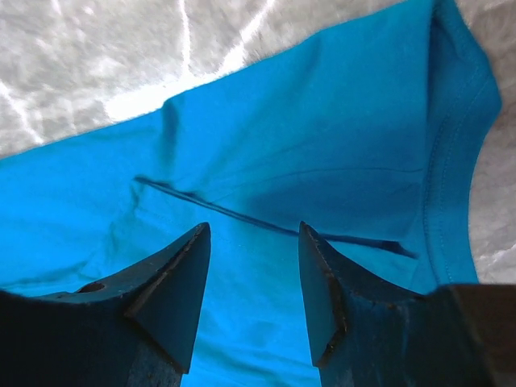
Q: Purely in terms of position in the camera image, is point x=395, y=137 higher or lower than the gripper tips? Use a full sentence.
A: Point x=395, y=137 is higher in the camera image.
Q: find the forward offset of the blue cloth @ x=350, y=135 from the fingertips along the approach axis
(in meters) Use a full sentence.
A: Only counting the approach direction, the blue cloth @ x=350, y=135 is forward of the fingertip plane by 0.047 m.
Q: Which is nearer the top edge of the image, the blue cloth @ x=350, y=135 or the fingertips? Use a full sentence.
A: The blue cloth @ x=350, y=135 is closer to the top edge than the fingertips.
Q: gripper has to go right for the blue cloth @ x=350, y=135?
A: Yes
